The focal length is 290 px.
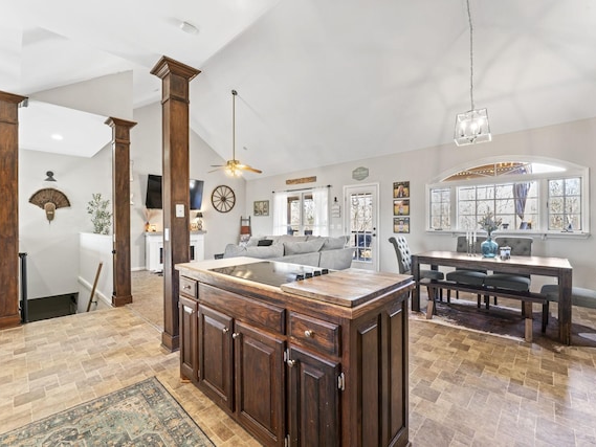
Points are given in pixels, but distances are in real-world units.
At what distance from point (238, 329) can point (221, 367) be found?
14.3 inches

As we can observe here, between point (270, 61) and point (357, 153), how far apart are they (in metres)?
2.71

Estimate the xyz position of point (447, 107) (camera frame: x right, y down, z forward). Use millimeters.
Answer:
(2430, -1888, 4801)

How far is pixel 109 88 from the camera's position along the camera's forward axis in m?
4.04

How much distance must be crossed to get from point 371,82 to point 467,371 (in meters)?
4.17

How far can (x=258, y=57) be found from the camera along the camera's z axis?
4.85 metres

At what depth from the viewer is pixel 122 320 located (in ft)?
12.0

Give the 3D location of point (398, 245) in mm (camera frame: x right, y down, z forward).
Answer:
(1472, 324, 4320)

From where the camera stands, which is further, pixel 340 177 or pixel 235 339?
pixel 340 177

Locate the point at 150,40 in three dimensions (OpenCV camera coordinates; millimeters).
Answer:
(-1355, -1679, 2651)

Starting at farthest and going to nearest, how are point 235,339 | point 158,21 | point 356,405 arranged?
point 158,21 → point 235,339 → point 356,405

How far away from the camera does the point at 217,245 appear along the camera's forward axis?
869cm

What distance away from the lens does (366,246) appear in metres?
6.65

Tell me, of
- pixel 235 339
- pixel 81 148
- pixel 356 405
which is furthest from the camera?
pixel 81 148

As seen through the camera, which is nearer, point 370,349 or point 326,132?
point 370,349

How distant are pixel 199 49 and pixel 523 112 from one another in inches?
184

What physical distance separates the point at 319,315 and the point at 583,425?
76.8 inches

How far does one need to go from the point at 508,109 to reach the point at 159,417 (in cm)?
573

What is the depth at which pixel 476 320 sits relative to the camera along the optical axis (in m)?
3.67

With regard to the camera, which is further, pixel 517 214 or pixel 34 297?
pixel 34 297

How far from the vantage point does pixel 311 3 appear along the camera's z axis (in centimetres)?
370

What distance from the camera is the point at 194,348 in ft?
6.96

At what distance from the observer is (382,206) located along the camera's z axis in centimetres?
635
